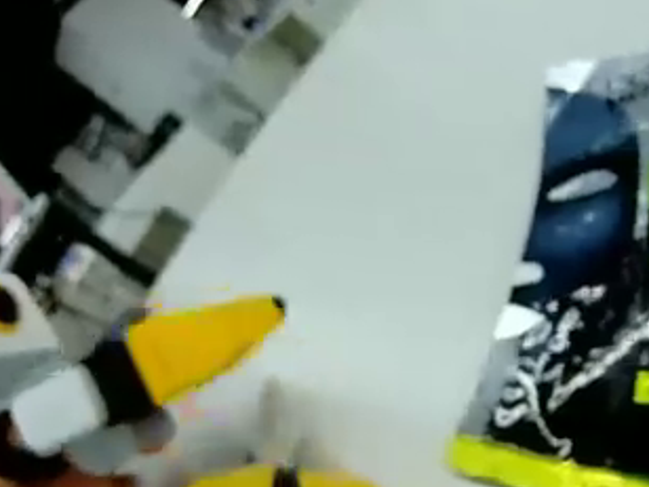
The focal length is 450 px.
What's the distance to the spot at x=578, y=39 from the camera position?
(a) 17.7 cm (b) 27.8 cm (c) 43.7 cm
(a)
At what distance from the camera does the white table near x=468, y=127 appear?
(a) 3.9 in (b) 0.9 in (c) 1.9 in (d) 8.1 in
(d)
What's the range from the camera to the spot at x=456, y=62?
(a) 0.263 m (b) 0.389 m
(a)
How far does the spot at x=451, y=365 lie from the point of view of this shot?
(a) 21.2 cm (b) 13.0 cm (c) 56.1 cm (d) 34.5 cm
(b)
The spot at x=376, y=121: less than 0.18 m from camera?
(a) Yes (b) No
(b)
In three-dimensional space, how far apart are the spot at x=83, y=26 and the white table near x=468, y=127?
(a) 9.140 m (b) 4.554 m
(b)
